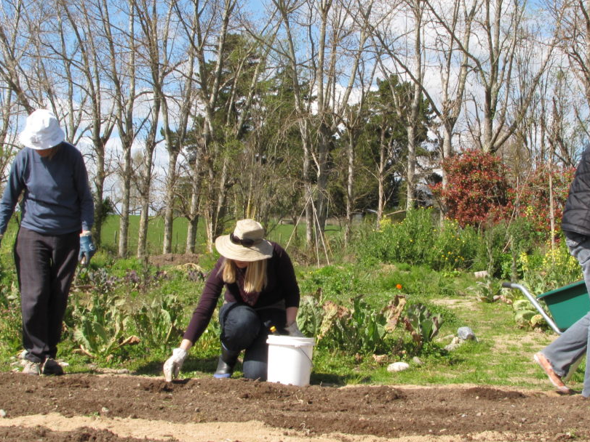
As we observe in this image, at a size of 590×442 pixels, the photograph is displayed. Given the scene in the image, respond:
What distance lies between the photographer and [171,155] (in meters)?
19.2

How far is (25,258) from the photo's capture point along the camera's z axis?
4.41 meters

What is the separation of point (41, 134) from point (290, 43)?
43.8 feet

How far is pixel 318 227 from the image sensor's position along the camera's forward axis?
1221 centimetres

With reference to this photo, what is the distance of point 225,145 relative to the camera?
55.5ft

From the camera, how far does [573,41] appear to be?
13.4 m

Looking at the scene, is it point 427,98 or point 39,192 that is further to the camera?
point 427,98

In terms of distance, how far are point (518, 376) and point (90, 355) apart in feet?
10.3

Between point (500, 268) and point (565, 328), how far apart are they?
22.1 ft

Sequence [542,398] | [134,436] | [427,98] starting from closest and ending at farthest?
[134,436] < [542,398] < [427,98]

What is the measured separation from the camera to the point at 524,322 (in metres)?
6.34

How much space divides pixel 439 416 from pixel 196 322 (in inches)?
63.6

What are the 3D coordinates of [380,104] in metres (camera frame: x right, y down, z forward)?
(3.93, -5.35, 29.58)

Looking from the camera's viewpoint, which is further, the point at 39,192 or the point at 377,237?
the point at 377,237

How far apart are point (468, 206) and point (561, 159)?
4.79 meters

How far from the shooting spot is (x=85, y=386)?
3938 millimetres

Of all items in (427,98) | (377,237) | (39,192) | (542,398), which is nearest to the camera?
(542,398)

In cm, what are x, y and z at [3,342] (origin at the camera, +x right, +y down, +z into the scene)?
(-232, 96, 531)

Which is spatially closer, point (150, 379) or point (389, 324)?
point (150, 379)

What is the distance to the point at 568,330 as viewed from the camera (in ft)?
12.4

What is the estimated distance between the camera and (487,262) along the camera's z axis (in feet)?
34.7

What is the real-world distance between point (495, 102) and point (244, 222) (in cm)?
1352

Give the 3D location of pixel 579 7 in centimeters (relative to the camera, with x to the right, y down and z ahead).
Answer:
(601, -451, 1344)
